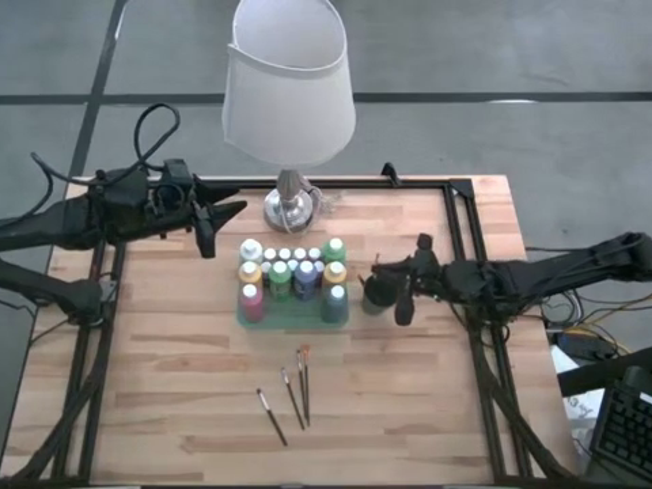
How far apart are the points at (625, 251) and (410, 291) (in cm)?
36.2
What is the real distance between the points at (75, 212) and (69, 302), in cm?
32.8
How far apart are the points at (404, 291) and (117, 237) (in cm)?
53.5
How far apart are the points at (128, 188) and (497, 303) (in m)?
0.648
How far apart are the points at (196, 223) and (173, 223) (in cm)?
5.1
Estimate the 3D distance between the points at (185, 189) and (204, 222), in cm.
5.5
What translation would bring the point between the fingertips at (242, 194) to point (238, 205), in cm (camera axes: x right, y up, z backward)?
-0.5, -2.0, 2.3
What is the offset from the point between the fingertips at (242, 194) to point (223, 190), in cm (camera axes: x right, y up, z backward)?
-3.2, 0.7, -0.3
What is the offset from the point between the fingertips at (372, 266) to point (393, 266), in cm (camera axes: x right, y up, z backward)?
3.6, 0.1, 2.5
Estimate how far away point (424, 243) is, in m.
0.865
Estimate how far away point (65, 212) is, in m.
0.630
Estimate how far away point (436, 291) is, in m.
0.821
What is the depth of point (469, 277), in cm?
73.3
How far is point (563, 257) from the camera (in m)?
0.768
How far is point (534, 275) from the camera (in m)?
0.773
